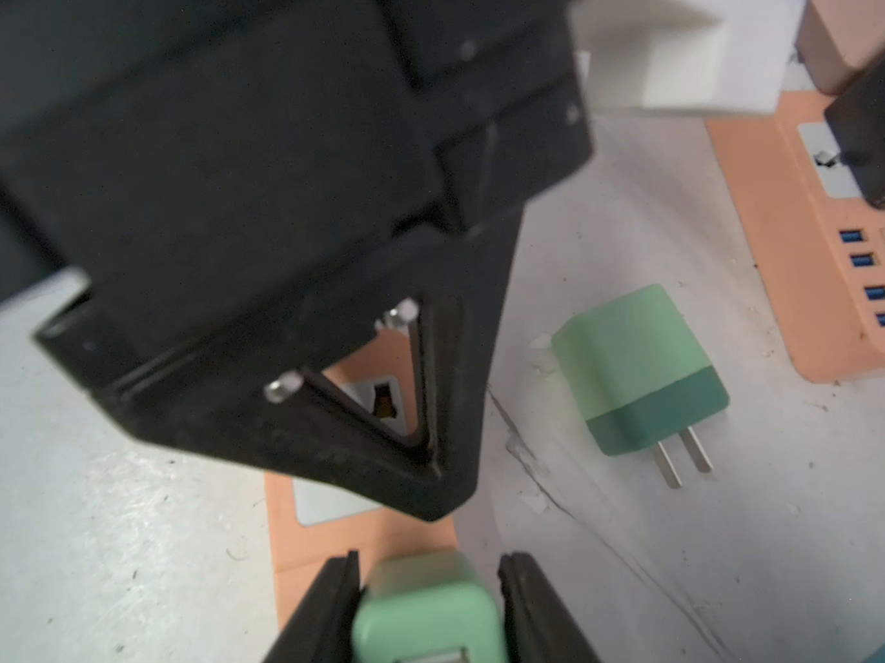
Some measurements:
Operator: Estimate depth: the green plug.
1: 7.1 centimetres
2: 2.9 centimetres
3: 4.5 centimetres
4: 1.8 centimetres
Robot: 1
